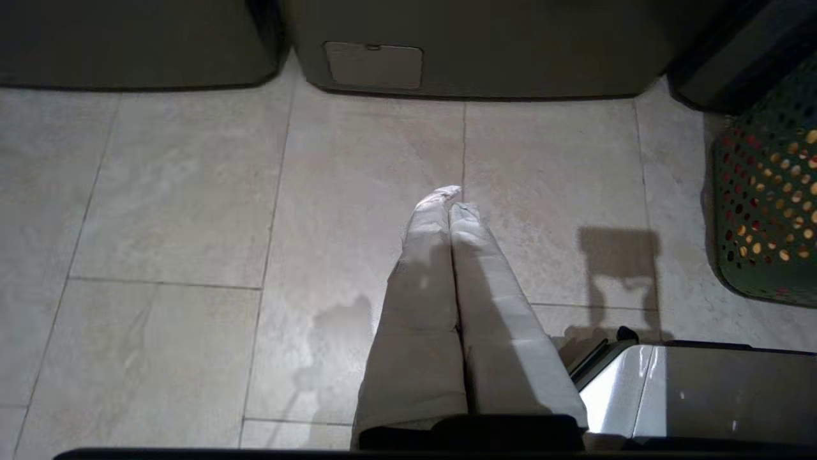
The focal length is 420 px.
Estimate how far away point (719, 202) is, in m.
0.710
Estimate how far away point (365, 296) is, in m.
0.690
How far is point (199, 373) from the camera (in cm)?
65.3
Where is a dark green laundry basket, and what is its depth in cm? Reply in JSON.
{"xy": [767, 144], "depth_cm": 61.7}
